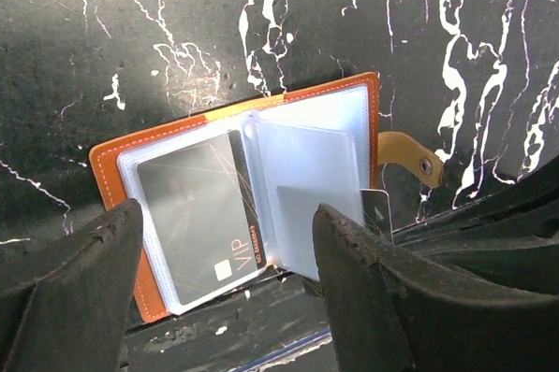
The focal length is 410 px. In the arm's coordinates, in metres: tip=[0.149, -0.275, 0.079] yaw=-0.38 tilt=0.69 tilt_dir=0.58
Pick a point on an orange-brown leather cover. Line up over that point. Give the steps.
Orange-brown leather cover: pixel (106, 151)
Where the gripper would land: (182, 169)
Offset right in the image ~ -0.033 m
Offset up in the image ~ 0.012 m
Image right, in the arm's axes = (cos(yaw), sin(yaw)) = (cos(-0.38), sin(-0.38)) = (0.929, -0.371)
Image up, in the arm's axes = (-sin(yaw), cos(yaw)) = (0.371, 0.929)
Move = offset right * image right + offset up * image up = -0.033 * (0.929, -0.371) + 0.012 * (0.371, 0.929) = (-0.026, 0.023) m
Goal = tip + move = (0.149, -0.275) + (-0.026, 0.023) = (0.123, -0.252) m
Length of the move = sqrt((-0.026)**2 + 0.023**2) = 0.035 m
Already lined up (within 0.02 m)? 0.035 >= 0.02, so no
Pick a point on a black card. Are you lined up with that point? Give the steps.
Black card: pixel (194, 179)
Where the gripper would land: (182, 169)
Offset right in the image ~ 0.006 m
Offset up in the image ~ -0.006 m
Image right, in the arm's axes = (cos(yaw), sin(yaw)) = (cos(-0.38), sin(-0.38)) = (0.929, -0.371)
Image up, in the arm's axes = (-sin(yaw), cos(yaw)) = (0.371, 0.929)
Move = offset right * image right + offset up * image up = 0.006 * (0.929, -0.371) + (-0.006) * (0.371, 0.929) = (0.003, -0.008) m
Goal = tip + move = (0.149, -0.275) + (0.003, -0.008) = (0.152, -0.283) m
Length of the move = sqrt(0.003**2 + (-0.008)**2) = 0.009 m
Lined up (within 0.02 m)? 0.009 < 0.02, so yes
